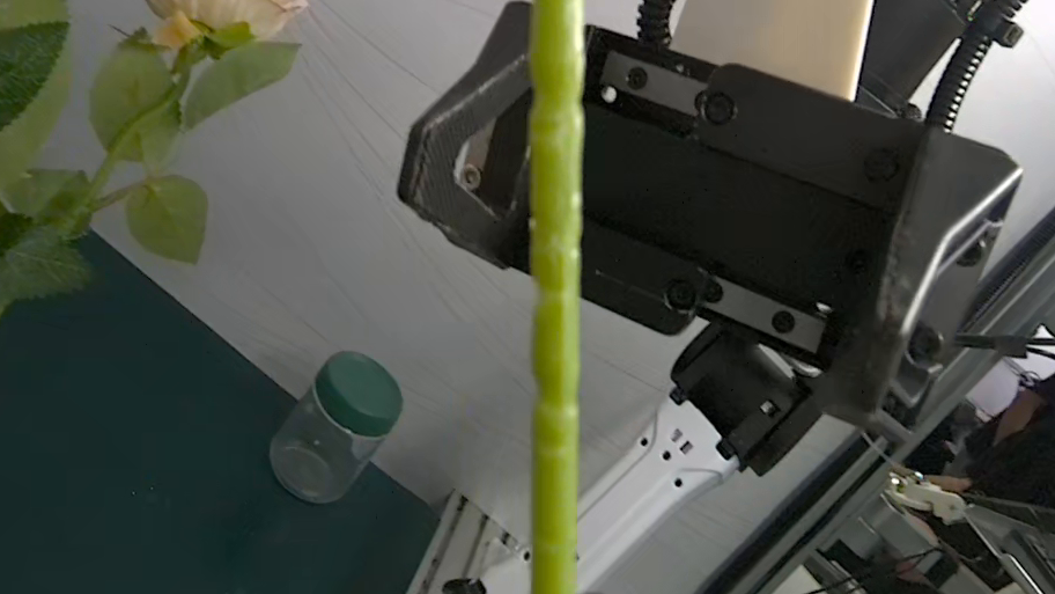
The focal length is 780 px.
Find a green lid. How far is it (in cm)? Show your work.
Position in the image: (359, 388)
Endpoints: (326, 362), (391, 427)
Apparent size = √((391 − 326)² + (427 − 362)²) = 92 px
Actual size ≈ 8.0 cm
Depth = focal length × actual size / apparent size = 780 × 8.0 / 92 = 67.8 cm
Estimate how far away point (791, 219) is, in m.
0.190
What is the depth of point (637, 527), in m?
0.539
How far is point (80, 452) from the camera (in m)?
0.596
